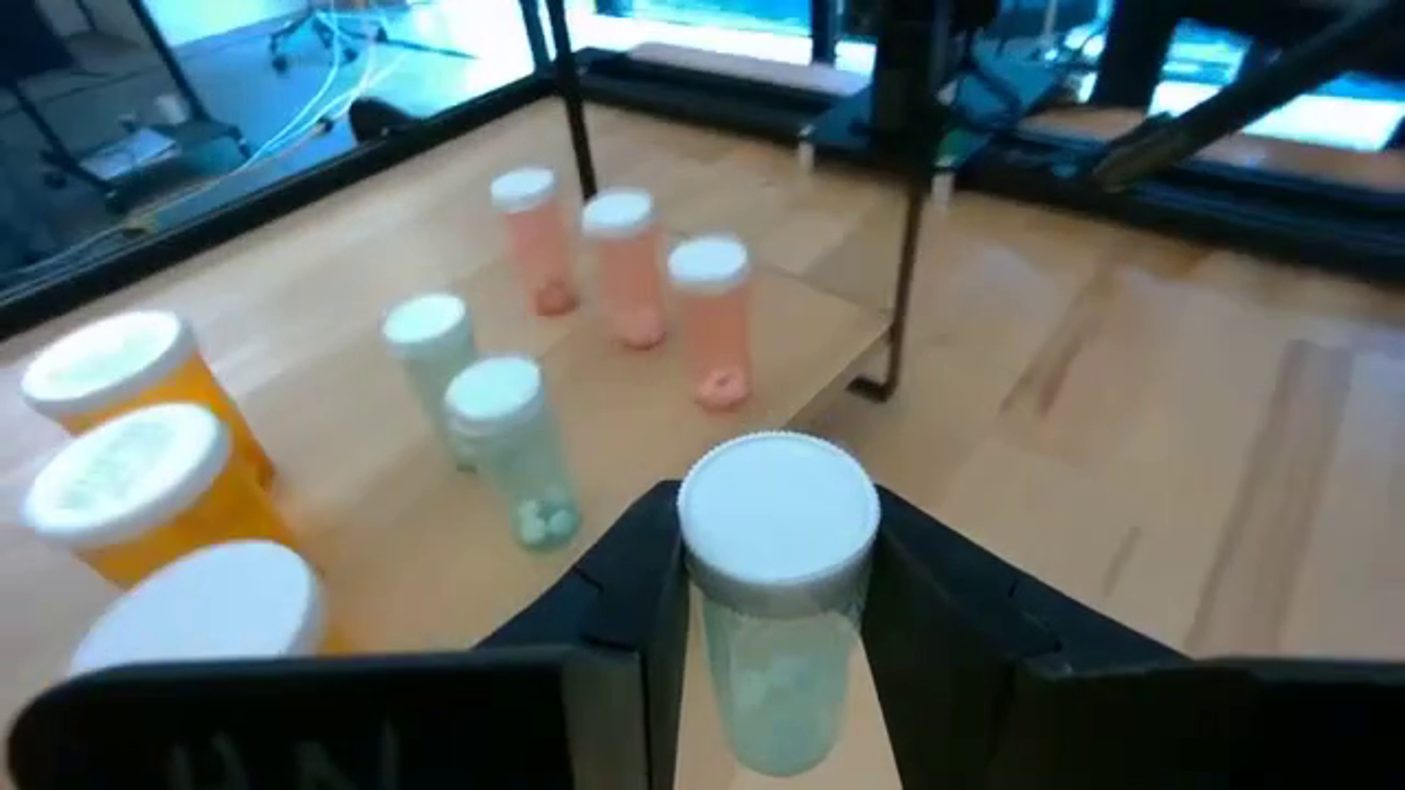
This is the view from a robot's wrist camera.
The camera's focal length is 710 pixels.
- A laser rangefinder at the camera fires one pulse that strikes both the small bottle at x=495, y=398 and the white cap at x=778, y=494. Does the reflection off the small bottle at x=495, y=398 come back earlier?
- No
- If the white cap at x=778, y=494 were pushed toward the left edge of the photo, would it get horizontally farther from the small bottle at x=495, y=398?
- No
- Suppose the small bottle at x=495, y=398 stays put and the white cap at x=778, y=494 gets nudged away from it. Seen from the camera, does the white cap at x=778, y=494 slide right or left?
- Right
